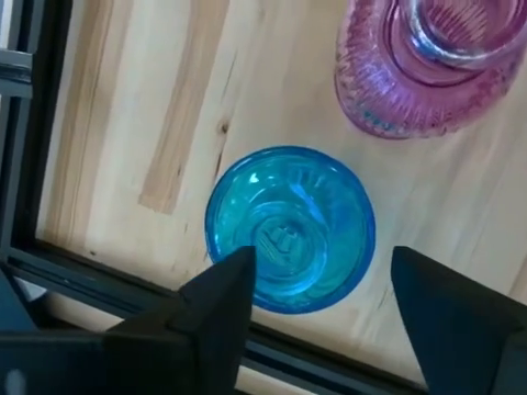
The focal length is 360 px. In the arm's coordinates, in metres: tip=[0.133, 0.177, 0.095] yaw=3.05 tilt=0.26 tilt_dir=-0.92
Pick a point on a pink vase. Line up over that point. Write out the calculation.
Pink vase: at (429, 56)
Where the gripper would land: (332, 250)
Offset right in the picture ≈ 0.024 m
Offset up in the picture ≈ 0.055 m
Picture right, in the arm's axes = (cos(yaw), sin(yaw)) = (cos(3.05), sin(3.05)) = (-0.996, 0.091)
Picture up, in the arm's axes = (-sin(yaw), cos(yaw)) = (-0.091, -0.996)
Move = offset right × picture right + offset up × picture up = 0.024 × (-0.996, 0.091) + 0.055 × (-0.091, -0.996) = (-0.029, -0.053) m
Target = tip + move = (0.133, 0.177) + (-0.029, -0.053) = (0.104, 0.124) m
Length of the move = √((-0.029)² + (-0.053)²) = 0.060 m
Lined up before the move (within 0.02 m)? 0.060 ≥ 0.02, so no
